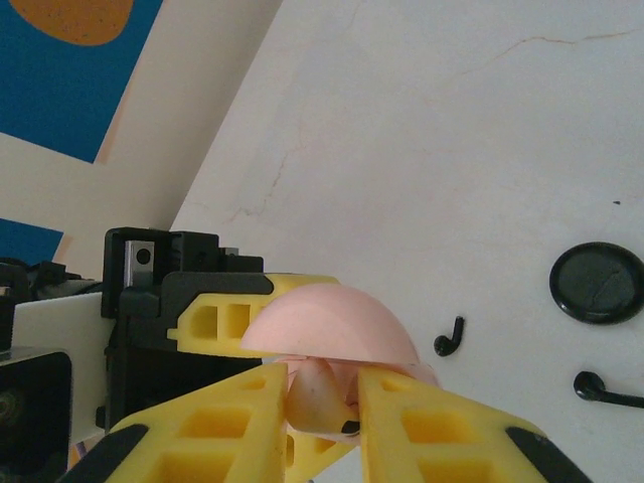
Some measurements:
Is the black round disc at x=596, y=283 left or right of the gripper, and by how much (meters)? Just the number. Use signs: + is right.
0.158
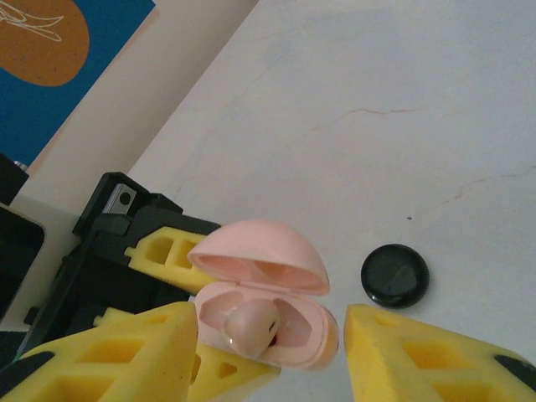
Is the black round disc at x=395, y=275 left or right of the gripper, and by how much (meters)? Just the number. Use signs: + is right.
0.093
